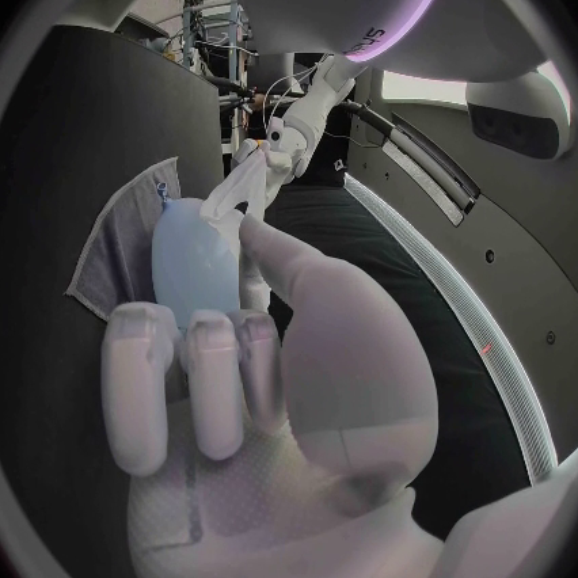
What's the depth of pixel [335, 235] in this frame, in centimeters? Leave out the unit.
158.0
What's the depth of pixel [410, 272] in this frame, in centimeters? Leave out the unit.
140.2
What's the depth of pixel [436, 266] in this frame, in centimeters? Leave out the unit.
128.2
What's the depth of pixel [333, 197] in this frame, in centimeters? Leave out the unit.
217.8
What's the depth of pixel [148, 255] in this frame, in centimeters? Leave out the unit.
22.0
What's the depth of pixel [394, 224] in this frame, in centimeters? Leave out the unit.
171.6
